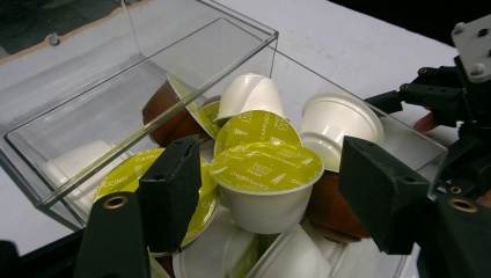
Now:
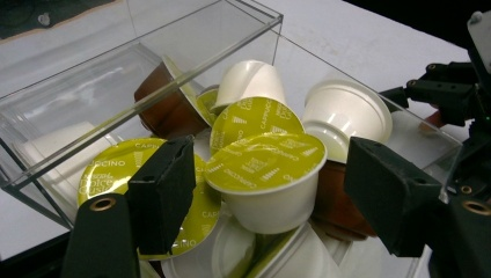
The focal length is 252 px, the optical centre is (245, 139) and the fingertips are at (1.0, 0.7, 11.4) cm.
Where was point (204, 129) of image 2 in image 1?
[207, 141]
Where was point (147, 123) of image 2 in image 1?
[155, 138]
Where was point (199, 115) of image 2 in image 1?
[203, 129]
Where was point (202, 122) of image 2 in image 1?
[205, 135]
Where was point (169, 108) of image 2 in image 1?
[175, 124]
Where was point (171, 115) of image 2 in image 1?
[177, 130]
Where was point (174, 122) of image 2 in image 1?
[179, 135]
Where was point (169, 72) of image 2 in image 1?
[174, 90]
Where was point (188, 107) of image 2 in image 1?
[192, 121]
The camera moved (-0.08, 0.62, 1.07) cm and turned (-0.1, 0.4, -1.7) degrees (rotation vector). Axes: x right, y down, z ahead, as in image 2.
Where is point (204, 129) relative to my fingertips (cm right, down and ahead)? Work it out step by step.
Same point in image 1: (207, 141)
Lens distortion: small, but there's too little parallax to triangulate reliably
Depth ≈ 14.4 cm
Right of the camera = (x - centre x) × depth / focal length = (204 - 245) × 14.4 / 252 = -2.3 cm
Down from the camera = (y - centre y) × depth / focal length = (129 - 139) × 14.4 / 252 = -0.6 cm
Offset = (right, down, depth) - fingertips = (-2.3, -0.6, 14.4) - (1.0, 0.7, 11.4) = (-3.3, -1.3, 3.0) cm
Between the fingers? no
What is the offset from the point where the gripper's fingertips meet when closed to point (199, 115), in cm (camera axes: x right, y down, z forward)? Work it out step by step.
Same point in image 1: (203, 129)
Lens distortion: small, but there's too little parallax to triangulate reliably
Depth ≈ 14.1 cm
Right of the camera = (x - centre x) × depth / focal length = (199 - 245) × 14.1 / 252 = -2.6 cm
Down from the camera = (y - centre y) × depth / focal length = (115 - 139) × 14.1 / 252 = -1.3 cm
Offset = (right, down, depth) - fingertips = (-2.6, -1.3, 14.1) - (1.0, 0.7, 11.4) = (-3.6, -2.0, 2.7) cm
Between the fingers? no
